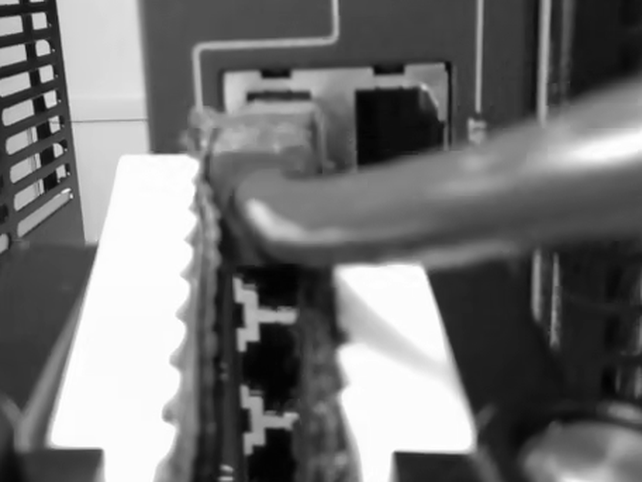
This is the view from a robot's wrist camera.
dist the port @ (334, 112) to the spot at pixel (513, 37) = 0.021 meters
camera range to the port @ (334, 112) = 0.099 meters
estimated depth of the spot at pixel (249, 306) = 0.102 meters
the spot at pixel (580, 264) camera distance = 0.095 meters
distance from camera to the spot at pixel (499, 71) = 0.096 meters
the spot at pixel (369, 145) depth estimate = 0.100 meters
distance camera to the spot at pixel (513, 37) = 0.095 meters
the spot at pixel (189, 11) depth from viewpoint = 0.096 meters
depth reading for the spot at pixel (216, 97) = 0.099 meters
